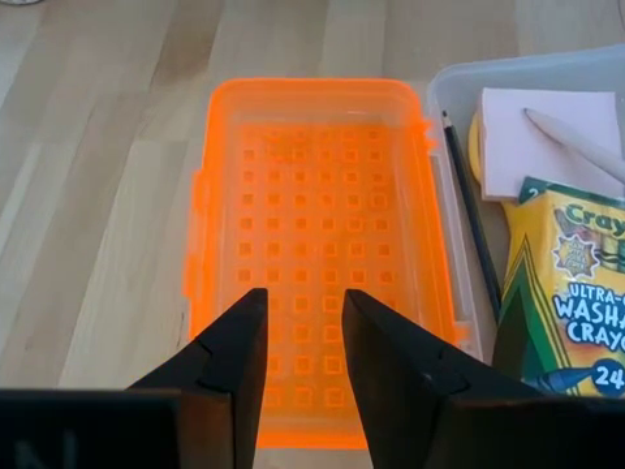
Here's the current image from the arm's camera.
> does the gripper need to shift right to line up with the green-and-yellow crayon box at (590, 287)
Yes.
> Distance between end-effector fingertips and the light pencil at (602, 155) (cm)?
The fingertips are 22 cm from the light pencil at (602, 155).
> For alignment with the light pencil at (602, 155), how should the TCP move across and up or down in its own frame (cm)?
The sideways and vertical offset from the gripper's axis to the light pencil at (602, 155) is 17 cm to the right and 2 cm up.
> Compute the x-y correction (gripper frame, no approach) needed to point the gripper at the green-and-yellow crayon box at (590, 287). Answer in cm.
The alignment correction needed for the green-and-yellow crayon box at (590, 287) in the gripper frame is 14 cm to the right and 3 cm down.
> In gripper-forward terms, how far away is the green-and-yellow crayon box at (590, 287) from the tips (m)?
Around 0.08 m to go.
